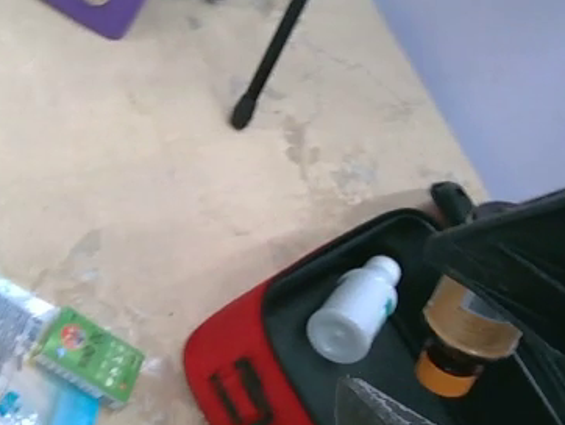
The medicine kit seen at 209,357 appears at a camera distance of 14.5 inches.
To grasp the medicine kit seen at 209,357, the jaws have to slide right.
